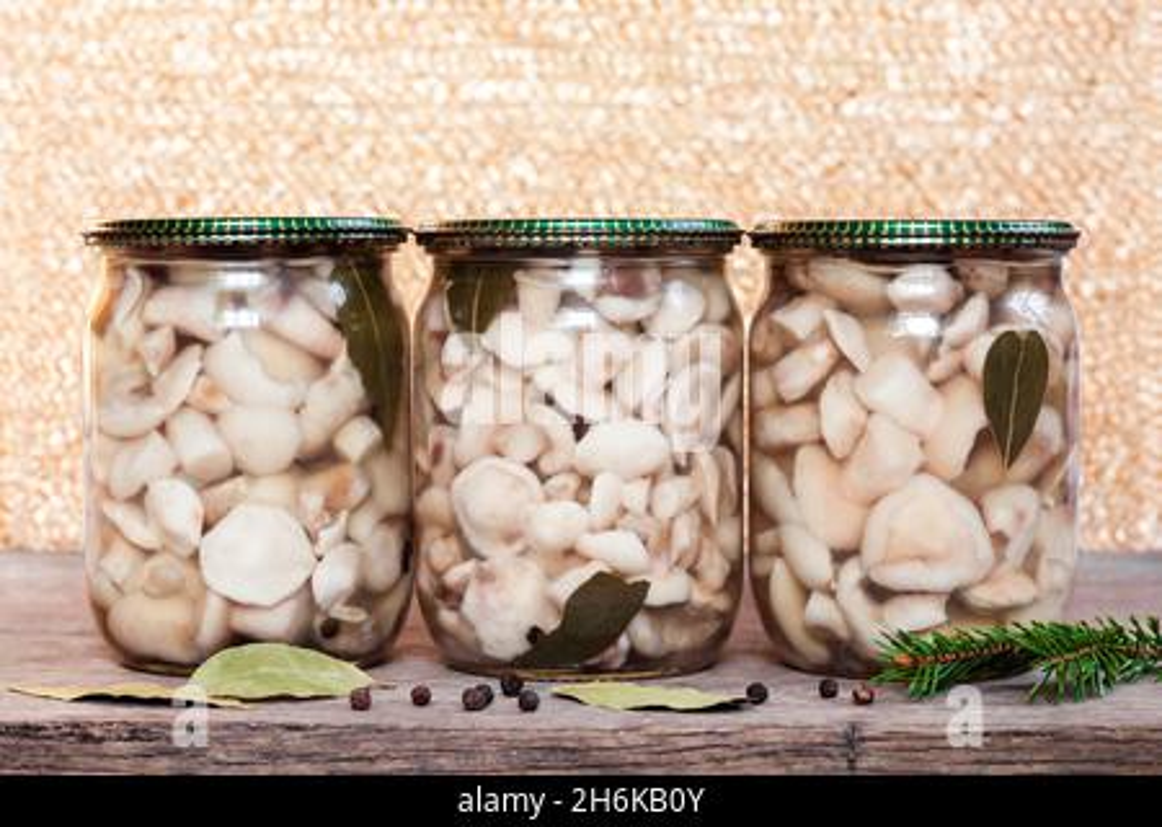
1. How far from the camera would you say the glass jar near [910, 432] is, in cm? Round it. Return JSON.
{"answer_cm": 81}
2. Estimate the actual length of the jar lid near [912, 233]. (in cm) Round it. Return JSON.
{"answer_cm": 9}
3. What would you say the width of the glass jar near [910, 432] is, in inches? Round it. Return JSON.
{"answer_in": 3}
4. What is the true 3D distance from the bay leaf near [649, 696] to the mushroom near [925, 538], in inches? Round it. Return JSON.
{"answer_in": 3}
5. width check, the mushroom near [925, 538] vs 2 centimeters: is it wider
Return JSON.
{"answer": true}
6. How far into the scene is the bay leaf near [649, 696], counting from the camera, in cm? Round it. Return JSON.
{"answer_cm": 78}
